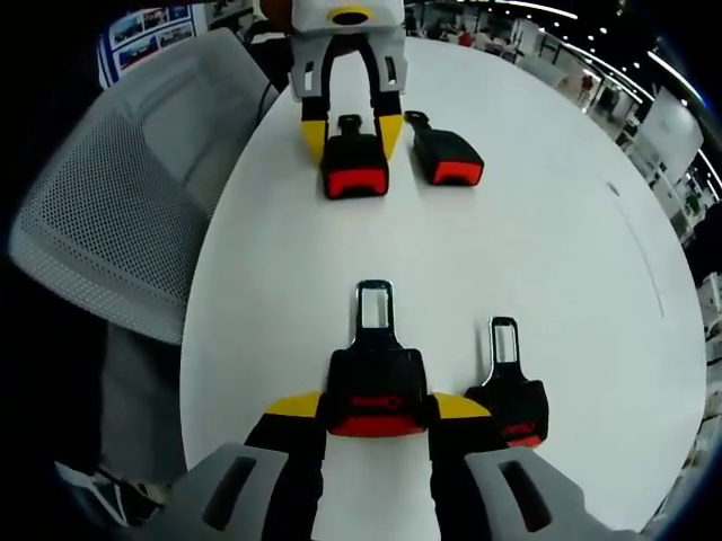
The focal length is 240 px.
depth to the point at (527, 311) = 155 millimeters
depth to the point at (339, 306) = 156 millimeters
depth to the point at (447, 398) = 92 millimeters
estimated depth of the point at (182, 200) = 185 millimeters
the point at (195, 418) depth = 116 millimeters
